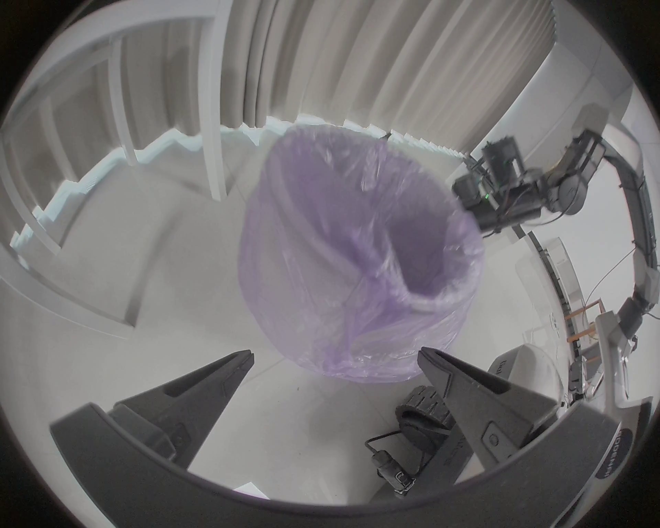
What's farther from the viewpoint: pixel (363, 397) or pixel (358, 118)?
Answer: pixel (358, 118)
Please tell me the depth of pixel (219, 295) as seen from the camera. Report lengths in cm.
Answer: 33.9
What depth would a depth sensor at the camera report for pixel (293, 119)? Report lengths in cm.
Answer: 50.3
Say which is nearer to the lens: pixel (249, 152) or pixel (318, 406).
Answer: pixel (318, 406)
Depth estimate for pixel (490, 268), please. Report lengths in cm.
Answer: 58.5
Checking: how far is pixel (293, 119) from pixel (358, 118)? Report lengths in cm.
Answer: 34.4
